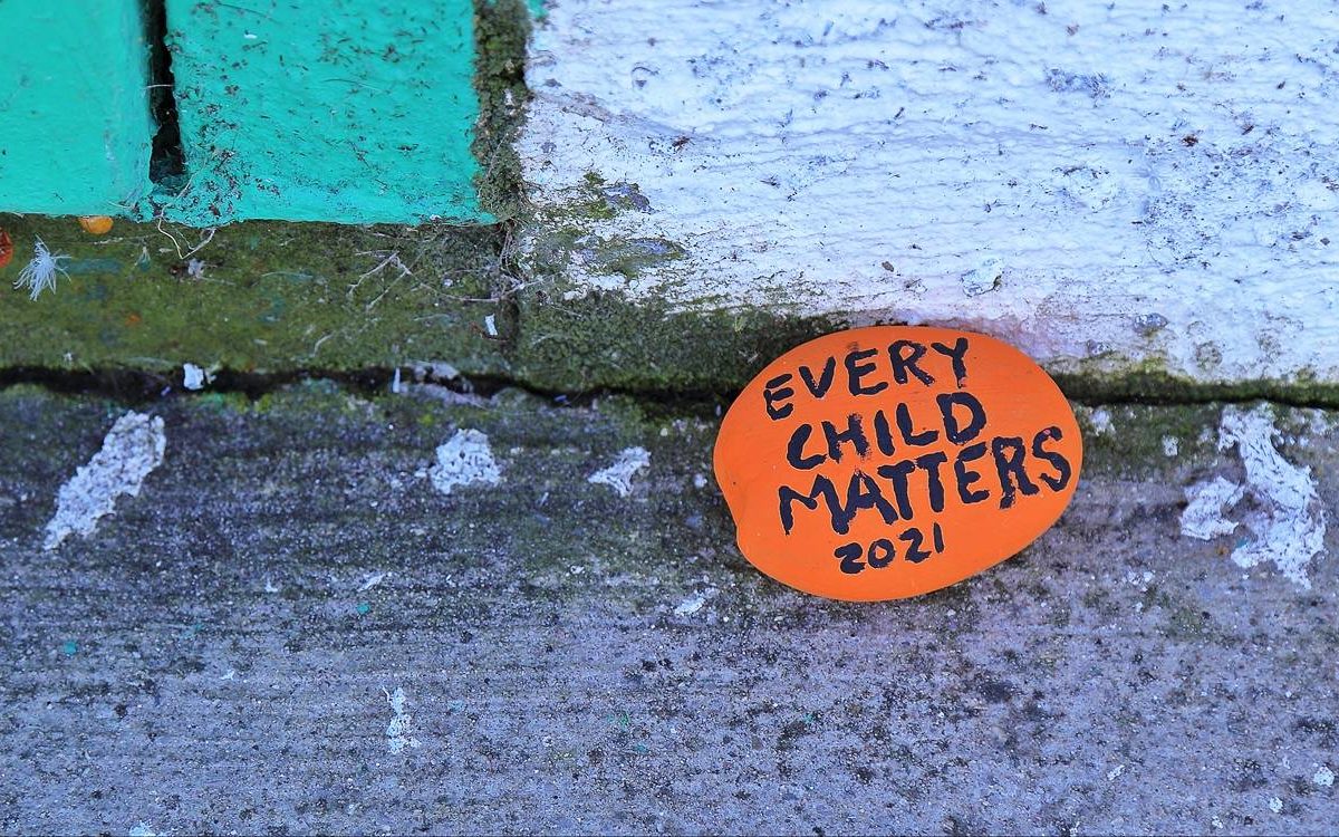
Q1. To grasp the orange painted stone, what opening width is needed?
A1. ~71 mm

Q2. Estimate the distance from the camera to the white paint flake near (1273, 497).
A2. ~272 mm

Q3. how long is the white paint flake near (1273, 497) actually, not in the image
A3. ~40 mm

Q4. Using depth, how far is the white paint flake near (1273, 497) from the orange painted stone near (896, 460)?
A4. ~89 mm

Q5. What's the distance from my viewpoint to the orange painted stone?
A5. ~248 mm

